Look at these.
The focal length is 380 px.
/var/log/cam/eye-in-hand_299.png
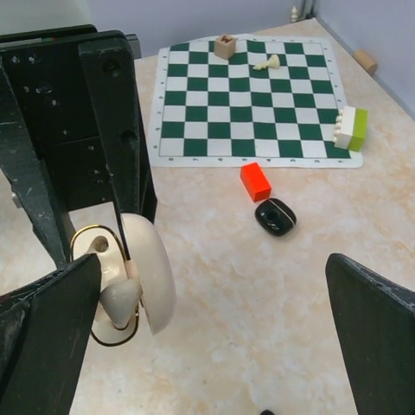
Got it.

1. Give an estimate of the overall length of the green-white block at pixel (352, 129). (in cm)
6.9 centimeters
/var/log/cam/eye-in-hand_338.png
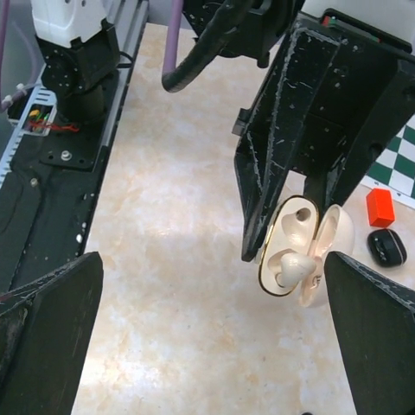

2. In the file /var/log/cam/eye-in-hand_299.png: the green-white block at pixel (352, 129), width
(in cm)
4.5 centimeters
